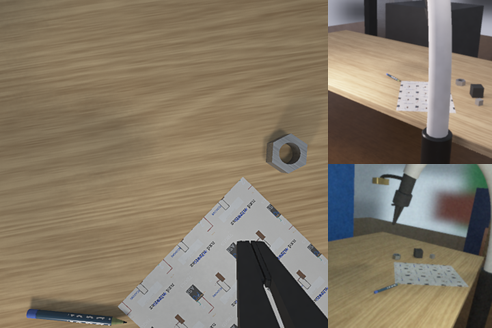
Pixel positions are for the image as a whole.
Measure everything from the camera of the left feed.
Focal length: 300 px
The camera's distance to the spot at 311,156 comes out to 0.349 metres.
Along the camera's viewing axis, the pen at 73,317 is 0.343 metres out.
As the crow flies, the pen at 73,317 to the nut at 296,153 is 0.314 metres.
